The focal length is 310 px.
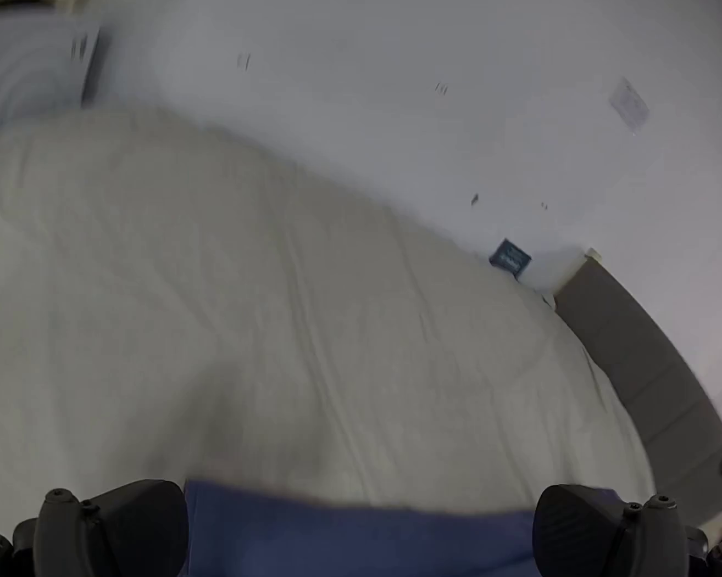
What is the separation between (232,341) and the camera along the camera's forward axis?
1.002 feet

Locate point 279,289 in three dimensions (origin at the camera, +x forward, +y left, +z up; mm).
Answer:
(407, 107, 1)

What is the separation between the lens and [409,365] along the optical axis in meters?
0.423

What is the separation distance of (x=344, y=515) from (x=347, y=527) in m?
0.011

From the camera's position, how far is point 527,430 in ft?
1.481

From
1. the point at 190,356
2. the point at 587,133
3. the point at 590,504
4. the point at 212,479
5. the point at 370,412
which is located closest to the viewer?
the point at 590,504

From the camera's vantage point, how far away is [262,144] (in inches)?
40.27

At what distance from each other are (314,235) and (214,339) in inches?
12.76

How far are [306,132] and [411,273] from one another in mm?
684

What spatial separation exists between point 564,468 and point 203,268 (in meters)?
0.671

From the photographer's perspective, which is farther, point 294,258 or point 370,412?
point 294,258

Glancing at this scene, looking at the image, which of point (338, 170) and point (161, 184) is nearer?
point (161, 184)

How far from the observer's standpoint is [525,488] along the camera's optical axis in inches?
13.60

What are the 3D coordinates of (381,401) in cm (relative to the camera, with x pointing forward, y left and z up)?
(34.4, -2.3, -13.0)

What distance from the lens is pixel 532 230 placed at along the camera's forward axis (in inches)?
47.03

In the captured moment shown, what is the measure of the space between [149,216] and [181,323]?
0.213m

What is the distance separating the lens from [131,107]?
2.393 ft

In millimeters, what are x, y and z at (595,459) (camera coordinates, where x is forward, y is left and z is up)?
(491, -526, -362)

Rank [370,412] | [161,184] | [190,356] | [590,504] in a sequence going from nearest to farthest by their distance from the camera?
[590,504] → [190,356] → [370,412] → [161,184]

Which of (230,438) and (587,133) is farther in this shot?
(587,133)

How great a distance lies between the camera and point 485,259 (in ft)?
4.136

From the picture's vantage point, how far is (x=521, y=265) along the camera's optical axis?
128.6 cm

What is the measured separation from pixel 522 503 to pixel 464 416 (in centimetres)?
15.7
